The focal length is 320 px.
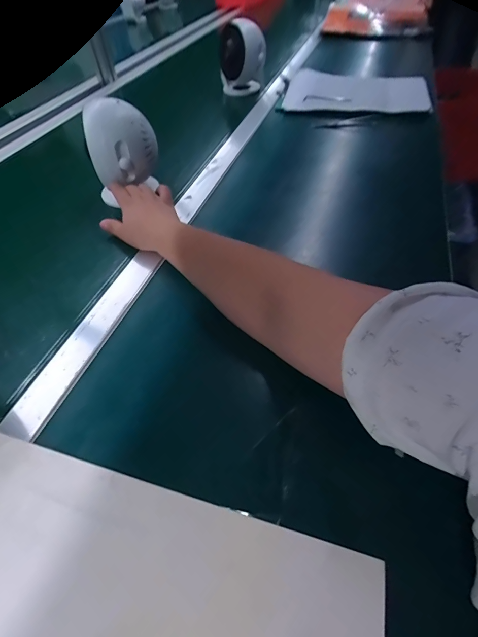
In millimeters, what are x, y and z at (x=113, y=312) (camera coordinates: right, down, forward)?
(-144, -7, 366)

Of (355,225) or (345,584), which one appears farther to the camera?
(355,225)

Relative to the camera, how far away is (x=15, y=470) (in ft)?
0.854

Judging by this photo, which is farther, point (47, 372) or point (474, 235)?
point (474, 235)

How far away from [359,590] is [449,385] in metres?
0.154

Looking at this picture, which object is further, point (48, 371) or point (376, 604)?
point (48, 371)

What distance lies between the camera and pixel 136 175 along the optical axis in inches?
18.01

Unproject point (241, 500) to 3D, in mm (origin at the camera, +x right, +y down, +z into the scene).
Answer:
(2, 139, 243)

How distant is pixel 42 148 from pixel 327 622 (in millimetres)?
880

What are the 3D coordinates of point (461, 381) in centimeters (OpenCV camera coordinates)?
(10.9, 3.1, 15.7)

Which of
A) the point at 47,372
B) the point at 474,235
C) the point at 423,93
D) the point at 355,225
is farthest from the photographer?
the point at 474,235

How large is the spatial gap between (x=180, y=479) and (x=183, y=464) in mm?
11

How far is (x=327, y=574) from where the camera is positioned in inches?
8.49

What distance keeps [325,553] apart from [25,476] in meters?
0.238

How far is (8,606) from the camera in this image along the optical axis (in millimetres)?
211

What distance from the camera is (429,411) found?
17.0 centimetres

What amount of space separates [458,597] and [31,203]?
35.79 inches

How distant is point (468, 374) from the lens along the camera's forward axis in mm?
155

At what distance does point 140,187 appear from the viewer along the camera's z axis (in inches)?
17.61

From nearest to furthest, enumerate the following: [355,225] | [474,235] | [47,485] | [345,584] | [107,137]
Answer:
1. [345,584]
2. [47,485]
3. [107,137]
4. [355,225]
5. [474,235]

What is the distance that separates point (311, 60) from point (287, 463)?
4.113 feet

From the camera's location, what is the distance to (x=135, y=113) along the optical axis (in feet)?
1.412

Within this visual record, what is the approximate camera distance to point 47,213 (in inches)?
29.18
